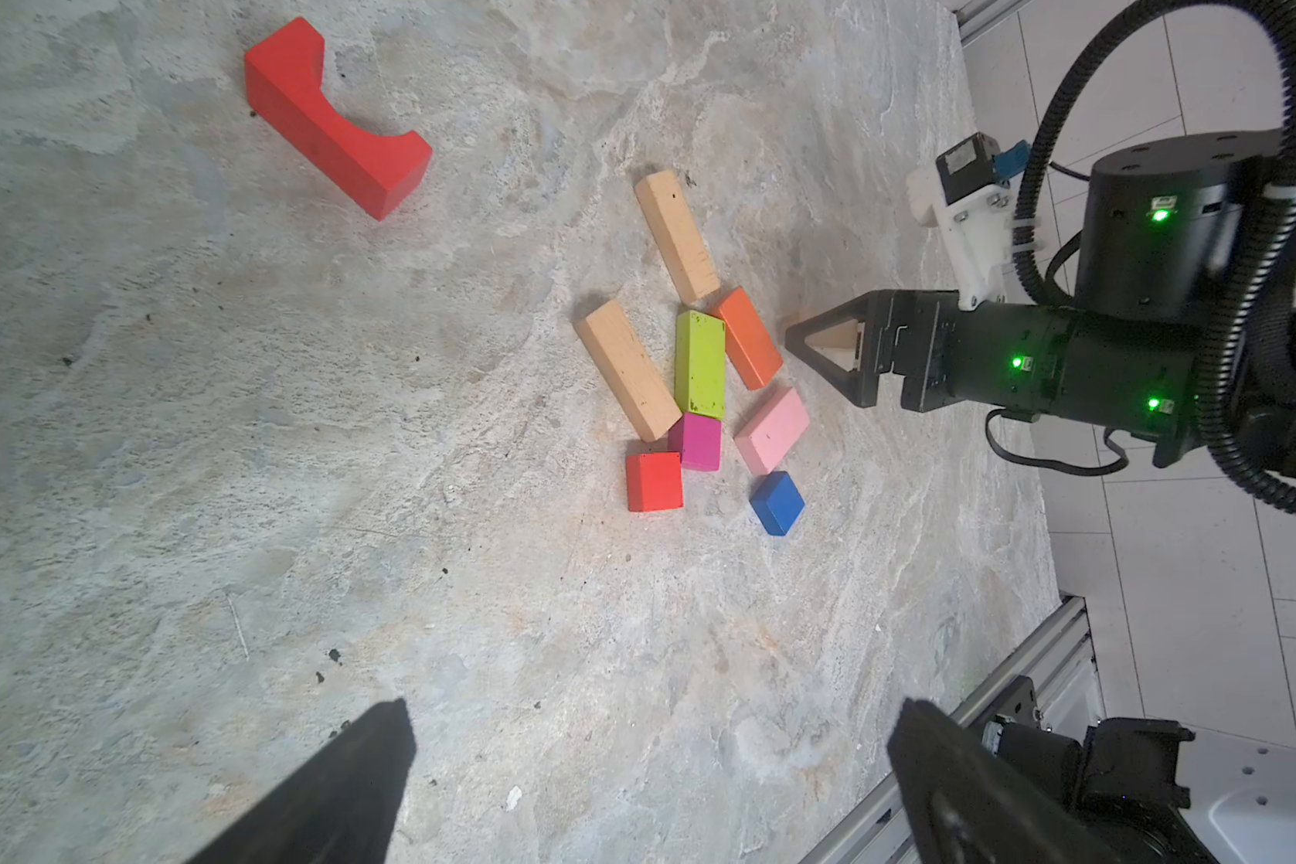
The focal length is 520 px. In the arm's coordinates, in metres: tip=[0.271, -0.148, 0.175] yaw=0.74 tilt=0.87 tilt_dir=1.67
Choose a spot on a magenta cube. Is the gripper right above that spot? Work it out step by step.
Magenta cube: at (696, 430)
Where the gripper would land: (423, 621)
Gap right in the picture ≈ 0.142 m
Gap up in the picture ≈ 0.091 m
Picture right, in the arm's axes = (cos(yaw), sin(yaw)) = (cos(0.74), sin(0.74)) = (0.738, 0.674)
Picture up, in the arm's axes = (-sin(yaw), cos(yaw)) = (-0.674, 0.738)
Move = gap right * picture right + gap up * picture up = 0.142 * (0.738, 0.674) + 0.091 * (-0.674, 0.738) = (0.043, 0.163) m
Goal = tip + move = (0.271, -0.148) + (0.043, 0.163) = (0.314, 0.015) m
Distance to move = sqrt(0.043^2 + 0.163^2) = 0.169 m
Lined up (within 0.02 m)? 0.169 >= 0.02, so no
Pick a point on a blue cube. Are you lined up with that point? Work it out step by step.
Blue cube: at (773, 501)
Where the gripper would land: (423, 621)
Gap right in the picture ≈ 0.211 m
Gap up in the picture ≈ 0.053 m
Picture right, in the arm's axes = (cos(yaw), sin(yaw)) = (cos(0.74), sin(0.74)) = (0.738, 0.674)
Picture up, in the arm's axes = (-sin(yaw), cos(yaw)) = (-0.674, 0.738)
Move = gap right * picture right + gap up * picture up = 0.211 * (0.738, 0.674) + 0.053 * (-0.674, 0.738) = (0.120, 0.181) m
Goal = tip + move = (0.271, -0.148) + (0.120, 0.181) = (0.391, 0.033) m
Distance to move = sqrt(0.120^2 + 0.181^2) = 0.217 m
Lined up (within 0.02 m)? 0.217 >= 0.02, so no
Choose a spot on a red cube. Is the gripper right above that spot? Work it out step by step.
Red cube: at (655, 472)
Where the gripper would land: (423, 621)
Gap right in the picture ≈ 0.113 m
Gap up in the picture ≈ 0.066 m
Picture right, in the arm's axes = (cos(yaw), sin(yaw)) = (cos(0.74), sin(0.74)) = (0.738, 0.674)
Picture up, in the arm's axes = (-sin(yaw), cos(yaw)) = (-0.674, 0.738)
Move = gap right * picture right + gap up * picture up = 0.113 * (0.738, 0.674) + 0.066 * (-0.674, 0.738) = (0.039, 0.125) m
Goal = tip + move = (0.271, -0.148) + (0.039, 0.125) = (0.310, -0.023) m
Distance to move = sqrt(0.039^2 + 0.125^2) = 0.131 m
Lined up (within 0.02 m)? 0.131 >= 0.02, so no
